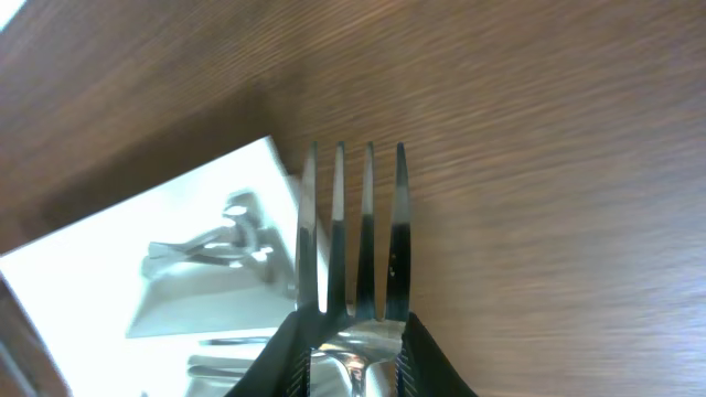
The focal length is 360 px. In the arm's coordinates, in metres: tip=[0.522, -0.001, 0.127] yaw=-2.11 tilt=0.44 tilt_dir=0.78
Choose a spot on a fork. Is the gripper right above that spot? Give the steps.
Fork: pixel (364, 345)
Spot straight below the gripper: (349, 328)
Error right in the image ≈ 0.005 m
Error up in the image ≈ -0.001 m
Image right, in the arm's axes = (cos(yaw), sin(yaw)) = (cos(-2.11), sin(-2.11)) = (-0.513, -0.858)
Image up, in the arm's axes = (-sin(yaw), cos(yaw)) = (0.858, -0.513)
Move = error right × image right + error up × image up = 0.005 × (-0.513, -0.858) + (-0.001) × (0.858, -0.513) = (-0.003, -0.004) m
Goal = tip + move = (0.522, -0.001) + (-0.003, -0.004) = (0.519, -0.005) m
Length of the move = √((-0.003)² + (-0.004)²) = 0.005 m
Lined up (within 0.02 m)? 0.005 < 0.02, so yes
